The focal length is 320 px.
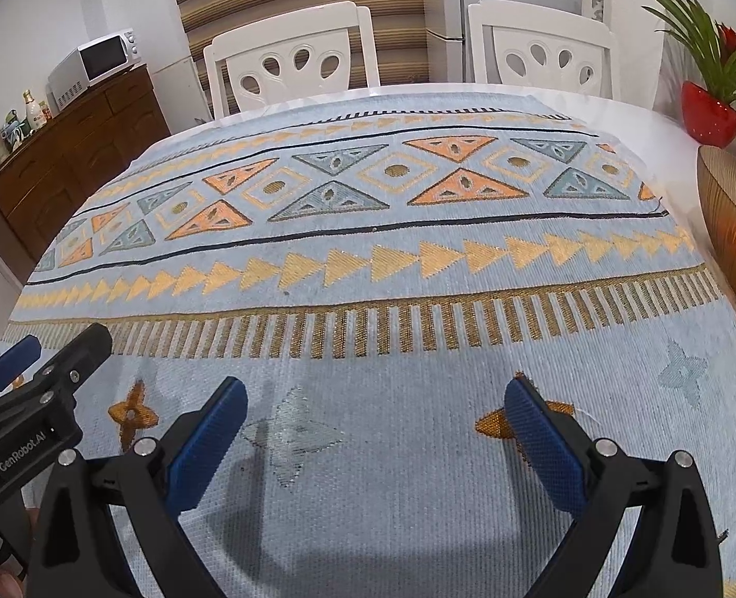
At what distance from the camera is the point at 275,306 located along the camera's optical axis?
6.69 inches

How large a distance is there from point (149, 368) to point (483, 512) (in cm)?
18.4

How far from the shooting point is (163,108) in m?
1.383

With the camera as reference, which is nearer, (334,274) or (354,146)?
(334,274)

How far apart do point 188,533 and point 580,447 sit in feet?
0.500

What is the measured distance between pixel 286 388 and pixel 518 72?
689mm

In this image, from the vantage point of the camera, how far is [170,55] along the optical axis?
3.779ft

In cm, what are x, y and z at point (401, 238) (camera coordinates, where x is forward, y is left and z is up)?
(19.1, -2.0, 3.6)

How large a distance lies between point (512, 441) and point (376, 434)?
5.6 cm

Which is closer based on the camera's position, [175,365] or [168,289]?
[175,365]

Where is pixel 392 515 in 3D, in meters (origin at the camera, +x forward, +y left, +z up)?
(0.101, -0.009, -0.081)

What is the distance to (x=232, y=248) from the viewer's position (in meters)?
0.206

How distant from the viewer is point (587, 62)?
42.5 centimetres

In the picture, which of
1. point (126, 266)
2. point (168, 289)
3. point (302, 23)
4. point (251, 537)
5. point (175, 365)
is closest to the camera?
point (251, 537)

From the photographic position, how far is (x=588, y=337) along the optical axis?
0.434ft

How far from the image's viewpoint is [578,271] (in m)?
0.157

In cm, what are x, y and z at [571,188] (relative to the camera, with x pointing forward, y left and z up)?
(20.1, -15.5, 8.4)

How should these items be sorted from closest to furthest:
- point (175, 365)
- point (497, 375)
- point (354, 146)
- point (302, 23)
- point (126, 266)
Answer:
point (497, 375) → point (175, 365) → point (126, 266) → point (354, 146) → point (302, 23)

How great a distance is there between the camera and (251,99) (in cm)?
55.9

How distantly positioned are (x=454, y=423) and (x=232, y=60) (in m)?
0.747

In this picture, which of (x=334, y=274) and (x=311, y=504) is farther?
(x=334, y=274)

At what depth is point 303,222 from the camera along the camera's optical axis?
21.3cm

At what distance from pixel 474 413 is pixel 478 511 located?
4.2 centimetres
